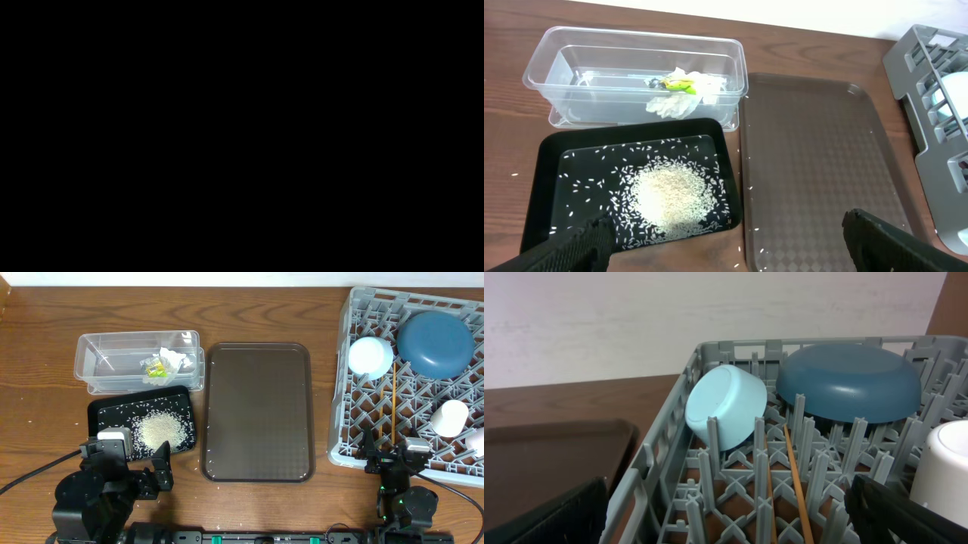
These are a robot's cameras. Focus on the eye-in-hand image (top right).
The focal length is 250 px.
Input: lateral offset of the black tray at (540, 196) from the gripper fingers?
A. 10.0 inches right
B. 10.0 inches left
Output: B. 10.0 inches left
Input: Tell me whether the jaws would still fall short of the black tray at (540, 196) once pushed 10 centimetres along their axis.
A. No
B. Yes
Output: B. Yes
